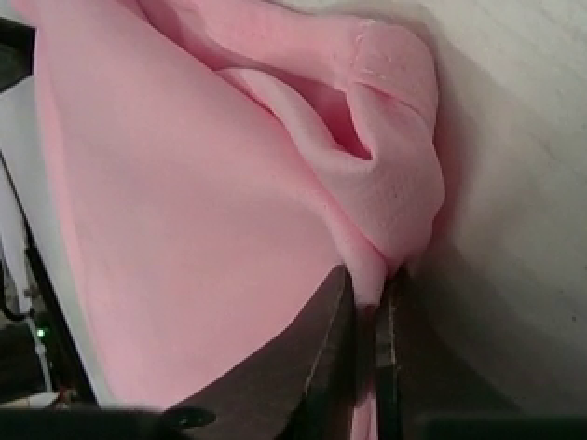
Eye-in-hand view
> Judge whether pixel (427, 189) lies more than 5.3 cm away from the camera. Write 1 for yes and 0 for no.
1
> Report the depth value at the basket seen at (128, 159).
The camera can't see the basket from here.
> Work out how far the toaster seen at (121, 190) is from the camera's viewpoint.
I don't see the toaster anywhere in the frame.
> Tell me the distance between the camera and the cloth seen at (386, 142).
12.1 cm
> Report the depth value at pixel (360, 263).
13.3 cm
